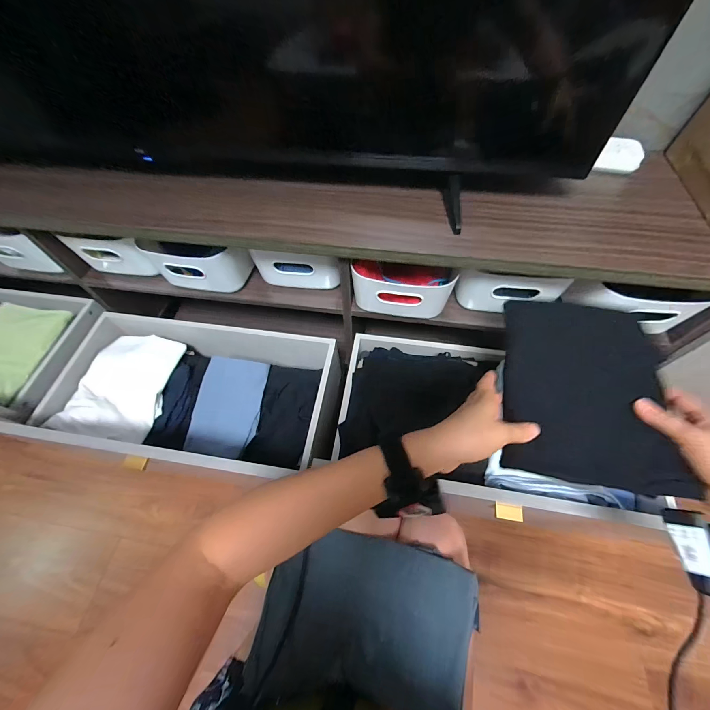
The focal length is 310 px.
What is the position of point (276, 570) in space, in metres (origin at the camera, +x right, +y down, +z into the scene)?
(-0.104, 0.288, 0.414)

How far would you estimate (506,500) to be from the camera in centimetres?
50.0

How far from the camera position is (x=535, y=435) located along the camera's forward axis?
1.033 feet

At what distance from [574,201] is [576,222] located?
0.163 ft

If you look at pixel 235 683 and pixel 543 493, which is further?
pixel 543 493

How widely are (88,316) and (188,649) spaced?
0.900 meters

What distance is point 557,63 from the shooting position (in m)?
0.864

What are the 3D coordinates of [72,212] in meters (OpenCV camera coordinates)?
(-0.524, -0.264, 0.574)

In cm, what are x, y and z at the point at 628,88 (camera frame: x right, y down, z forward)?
(34.7, -33.8, 39.3)

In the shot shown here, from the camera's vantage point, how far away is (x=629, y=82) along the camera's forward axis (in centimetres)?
39.1

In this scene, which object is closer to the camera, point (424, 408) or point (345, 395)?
point (424, 408)

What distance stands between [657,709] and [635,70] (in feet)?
3.690

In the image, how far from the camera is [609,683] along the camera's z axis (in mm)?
651

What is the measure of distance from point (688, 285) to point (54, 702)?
76.6 cm

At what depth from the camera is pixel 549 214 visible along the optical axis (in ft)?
1.716

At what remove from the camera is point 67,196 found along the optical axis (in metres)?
0.561

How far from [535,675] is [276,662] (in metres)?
0.651

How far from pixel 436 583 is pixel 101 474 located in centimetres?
97.4

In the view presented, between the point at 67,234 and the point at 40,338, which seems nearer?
the point at 67,234

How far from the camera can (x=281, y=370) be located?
29.71 inches

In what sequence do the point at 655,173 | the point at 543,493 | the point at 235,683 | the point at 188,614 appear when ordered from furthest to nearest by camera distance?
the point at 655,173 → the point at 543,493 → the point at 235,683 → the point at 188,614

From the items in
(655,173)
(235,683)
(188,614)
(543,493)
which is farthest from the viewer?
(655,173)

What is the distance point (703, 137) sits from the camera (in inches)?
20.73
